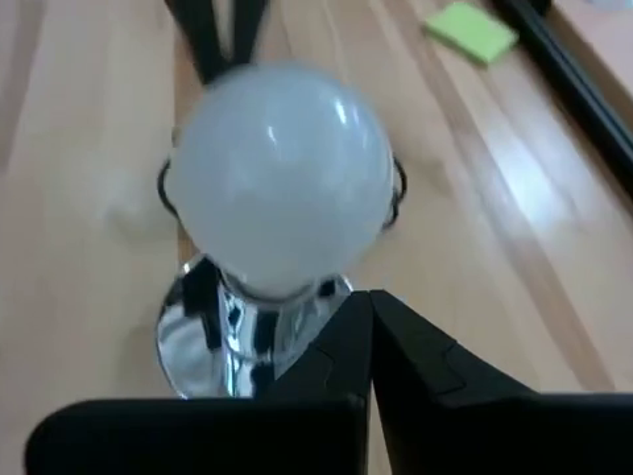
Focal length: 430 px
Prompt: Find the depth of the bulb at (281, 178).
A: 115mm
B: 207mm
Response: A: 115mm

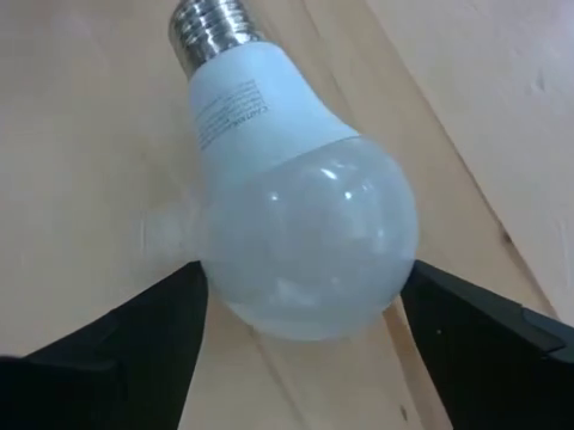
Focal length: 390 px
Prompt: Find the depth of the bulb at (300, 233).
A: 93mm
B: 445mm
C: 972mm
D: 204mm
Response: A: 93mm

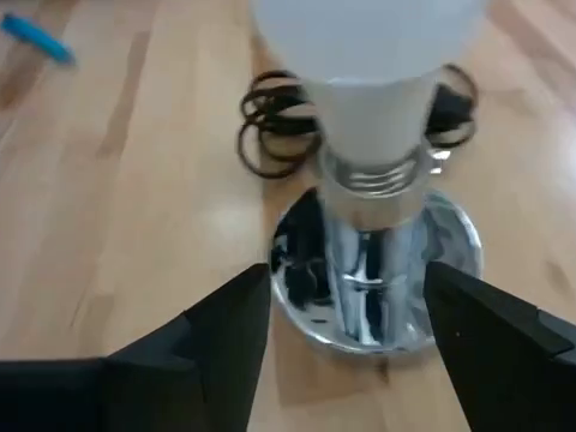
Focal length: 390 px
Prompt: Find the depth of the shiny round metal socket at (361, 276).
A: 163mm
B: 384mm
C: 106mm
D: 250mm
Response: A: 163mm

